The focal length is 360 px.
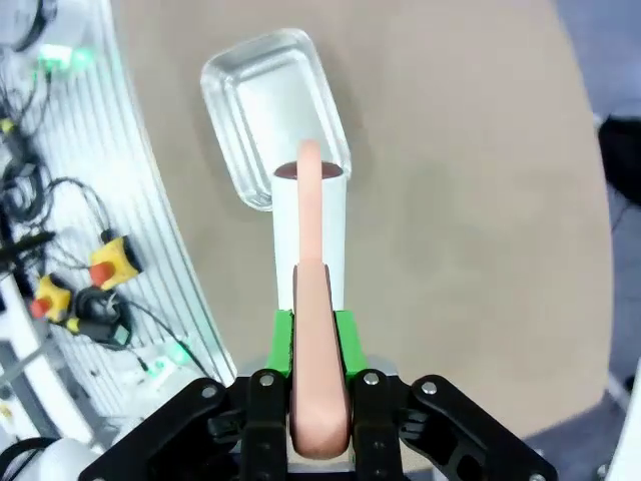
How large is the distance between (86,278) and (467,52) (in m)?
0.804

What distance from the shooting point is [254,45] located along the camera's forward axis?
35.4 centimetres

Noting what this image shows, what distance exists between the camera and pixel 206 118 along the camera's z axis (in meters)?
0.427

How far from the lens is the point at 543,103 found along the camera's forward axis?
15.32 inches

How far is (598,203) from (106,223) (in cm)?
85.0

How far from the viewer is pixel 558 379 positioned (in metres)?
0.486

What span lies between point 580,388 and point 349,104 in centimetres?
59.8

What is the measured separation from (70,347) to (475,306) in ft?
2.918

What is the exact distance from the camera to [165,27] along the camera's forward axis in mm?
400

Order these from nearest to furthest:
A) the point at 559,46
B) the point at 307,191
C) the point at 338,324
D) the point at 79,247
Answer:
1. the point at 338,324
2. the point at 307,191
3. the point at 559,46
4. the point at 79,247

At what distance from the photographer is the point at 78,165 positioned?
608mm

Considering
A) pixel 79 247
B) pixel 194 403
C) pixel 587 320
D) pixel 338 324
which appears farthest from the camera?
pixel 79 247

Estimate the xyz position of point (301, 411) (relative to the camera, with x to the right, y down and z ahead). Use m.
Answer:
(-0.006, 0.051, 0.106)

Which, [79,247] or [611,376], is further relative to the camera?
[611,376]

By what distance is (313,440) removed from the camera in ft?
0.331

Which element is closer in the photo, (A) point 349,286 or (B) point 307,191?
(B) point 307,191

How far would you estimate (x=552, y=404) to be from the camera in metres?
0.501

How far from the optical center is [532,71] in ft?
1.247

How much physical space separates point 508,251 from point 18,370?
98.6 centimetres

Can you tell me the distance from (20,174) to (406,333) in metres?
0.795

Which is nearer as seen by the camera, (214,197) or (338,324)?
(338,324)

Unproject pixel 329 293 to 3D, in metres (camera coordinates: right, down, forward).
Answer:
(0.003, 0.020, 0.158)

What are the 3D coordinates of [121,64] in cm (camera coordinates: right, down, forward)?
(-37.7, -34.5, 55.4)
